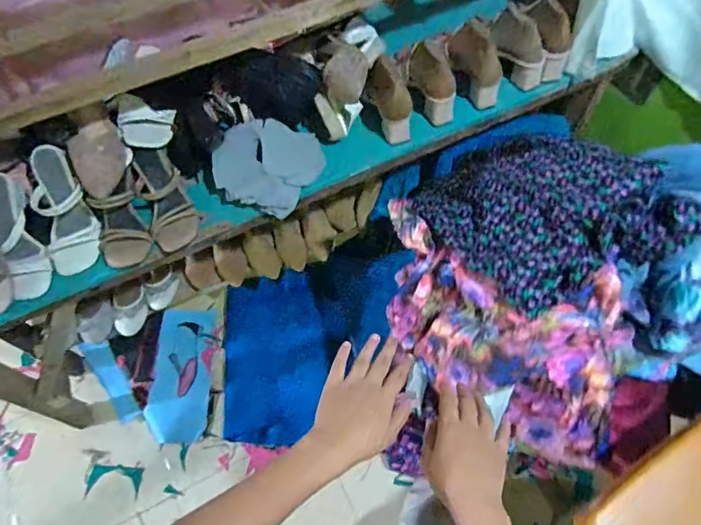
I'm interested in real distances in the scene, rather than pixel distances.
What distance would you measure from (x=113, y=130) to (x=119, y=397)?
2.701ft

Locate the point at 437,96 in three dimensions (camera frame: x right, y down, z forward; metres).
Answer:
(0.170, -0.319, 0.904)

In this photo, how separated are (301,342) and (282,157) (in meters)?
0.587

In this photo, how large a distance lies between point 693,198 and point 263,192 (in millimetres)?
676

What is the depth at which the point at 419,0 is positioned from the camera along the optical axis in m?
1.086

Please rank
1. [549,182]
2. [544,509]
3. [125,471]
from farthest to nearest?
[125,471]
[544,509]
[549,182]

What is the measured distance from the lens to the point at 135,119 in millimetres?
840

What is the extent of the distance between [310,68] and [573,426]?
74.6 cm

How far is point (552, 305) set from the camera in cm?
61.8

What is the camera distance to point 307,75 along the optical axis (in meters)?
0.881

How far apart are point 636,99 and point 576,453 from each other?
83.6cm

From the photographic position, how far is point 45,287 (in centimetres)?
81.5

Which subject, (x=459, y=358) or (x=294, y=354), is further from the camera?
(x=294, y=354)

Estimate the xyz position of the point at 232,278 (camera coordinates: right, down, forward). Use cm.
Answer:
(-32.3, 4.7, 128.6)

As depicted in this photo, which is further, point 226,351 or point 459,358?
point 226,351

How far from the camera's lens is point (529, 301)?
62.5 cm

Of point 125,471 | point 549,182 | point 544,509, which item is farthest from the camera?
point 125,471

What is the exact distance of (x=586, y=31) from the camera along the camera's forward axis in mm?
874

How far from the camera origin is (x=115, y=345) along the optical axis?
132.5cm

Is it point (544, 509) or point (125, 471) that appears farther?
point (125, 471)

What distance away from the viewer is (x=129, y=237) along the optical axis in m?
0.822

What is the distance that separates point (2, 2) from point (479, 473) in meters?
0.978

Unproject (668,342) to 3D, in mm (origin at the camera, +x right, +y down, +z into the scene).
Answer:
(451, 115, 635)
